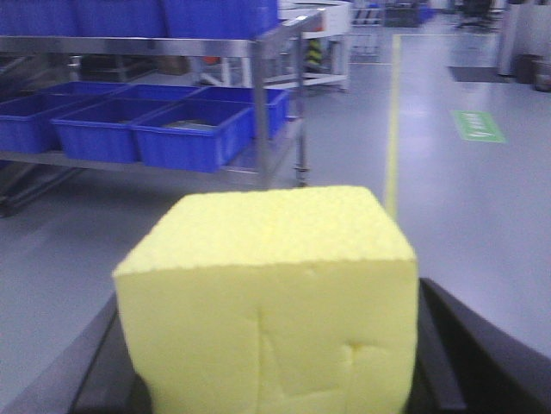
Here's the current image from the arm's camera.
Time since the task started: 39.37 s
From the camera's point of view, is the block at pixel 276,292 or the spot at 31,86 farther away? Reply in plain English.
Of the spot at 31,86 and the block at pixel 276,292, the one sitting further away is the spot at 31,86.
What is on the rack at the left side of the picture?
There are blue plastic bins on the rack.
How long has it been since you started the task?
39.37 seconds
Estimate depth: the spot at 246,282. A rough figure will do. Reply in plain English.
The distance from the camera to the spot at 246,282 is 8 cm.
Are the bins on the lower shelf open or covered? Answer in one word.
Open
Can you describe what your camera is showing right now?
A pale yellow, block-shaped object is up close in front of me, with a metal shelf of blue bins and a grey floor behind it.
